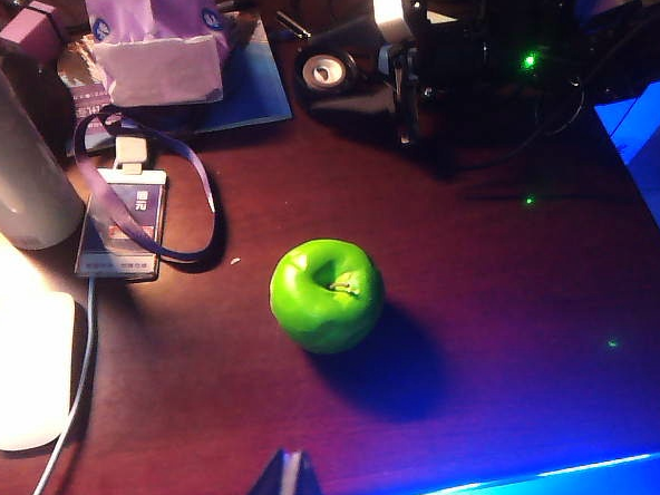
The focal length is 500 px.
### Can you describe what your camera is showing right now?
A shiny green apple sits on a dark reddish-brown desk, with a badge on a purple lanyard, a purple package and some black equipment around it, and blue light glowing along the lower right.

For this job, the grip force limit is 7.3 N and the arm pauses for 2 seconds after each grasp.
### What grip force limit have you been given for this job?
My grip force limit for this job is 7.3 N.

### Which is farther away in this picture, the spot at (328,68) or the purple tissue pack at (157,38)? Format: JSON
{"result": "spot at (328,68)"}

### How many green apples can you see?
I can see one green apple.

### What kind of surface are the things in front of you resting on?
A dark reddish-brown desktop

